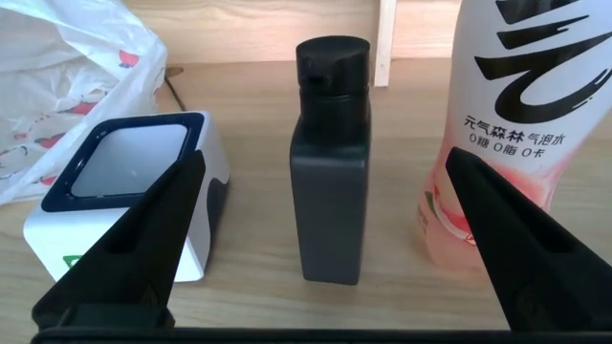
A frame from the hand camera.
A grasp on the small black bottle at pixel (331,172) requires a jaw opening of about 3.3 cm.
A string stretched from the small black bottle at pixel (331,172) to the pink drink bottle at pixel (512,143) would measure 7.5 cm.
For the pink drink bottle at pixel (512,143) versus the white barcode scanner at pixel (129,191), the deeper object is the white barcode scanner.
